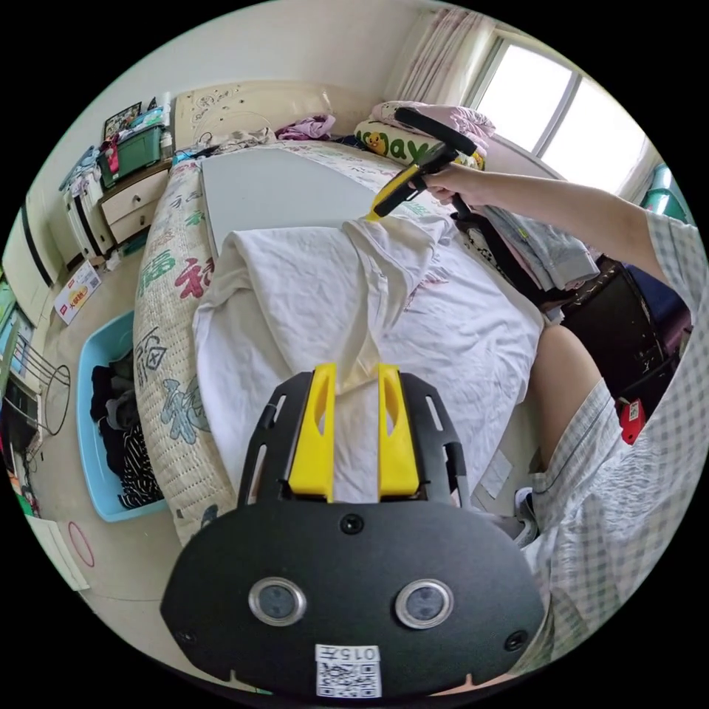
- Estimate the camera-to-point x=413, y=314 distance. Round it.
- Roughly 32cm
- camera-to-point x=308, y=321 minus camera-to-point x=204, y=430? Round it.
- Roughly 7cm
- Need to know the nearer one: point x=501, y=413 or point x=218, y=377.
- Point x=218, y=377
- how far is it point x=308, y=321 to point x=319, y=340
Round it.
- Roughly 3cm
